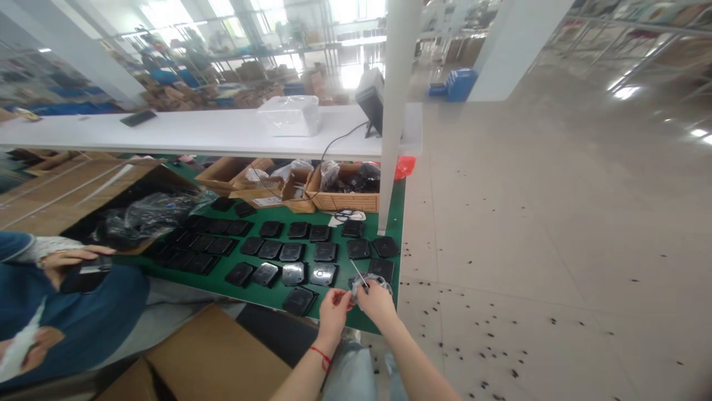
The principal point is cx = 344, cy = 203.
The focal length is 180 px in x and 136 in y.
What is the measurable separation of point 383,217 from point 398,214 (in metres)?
0.198

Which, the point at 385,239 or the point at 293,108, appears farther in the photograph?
the point at 385,239

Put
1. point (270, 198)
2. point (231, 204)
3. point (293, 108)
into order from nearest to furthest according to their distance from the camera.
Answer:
point (293, 108)
point (270, 198)
point (231, 204)

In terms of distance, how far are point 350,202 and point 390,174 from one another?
34.6 cm

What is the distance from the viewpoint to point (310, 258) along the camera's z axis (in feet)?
2.287

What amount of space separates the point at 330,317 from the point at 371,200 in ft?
1.502

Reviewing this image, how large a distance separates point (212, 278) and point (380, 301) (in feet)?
2.106

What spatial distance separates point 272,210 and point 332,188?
0.337 m

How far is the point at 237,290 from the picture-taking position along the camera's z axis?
62.9cm

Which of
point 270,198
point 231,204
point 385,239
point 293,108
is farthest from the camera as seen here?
point 231,204

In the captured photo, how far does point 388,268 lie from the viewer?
60.0 cm

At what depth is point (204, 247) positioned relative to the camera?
0.739 m

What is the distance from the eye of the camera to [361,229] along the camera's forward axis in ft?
2.307

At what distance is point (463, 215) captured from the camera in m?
1.523

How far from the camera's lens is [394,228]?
0.718 meters

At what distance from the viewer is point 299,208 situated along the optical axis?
76.5cm

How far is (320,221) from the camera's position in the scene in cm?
78.3

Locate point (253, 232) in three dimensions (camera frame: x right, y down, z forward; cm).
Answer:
(-40.5, 17.1, 78.4)

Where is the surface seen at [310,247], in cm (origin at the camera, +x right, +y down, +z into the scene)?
(-14.0, 24.0, 72.5)

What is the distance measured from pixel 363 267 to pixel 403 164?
1.974 feet

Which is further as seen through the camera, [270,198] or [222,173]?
[222,173]

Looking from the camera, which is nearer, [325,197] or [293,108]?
[293,108]

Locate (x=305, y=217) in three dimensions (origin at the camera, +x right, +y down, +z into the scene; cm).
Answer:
(-18.2, 8.8, 82.2)
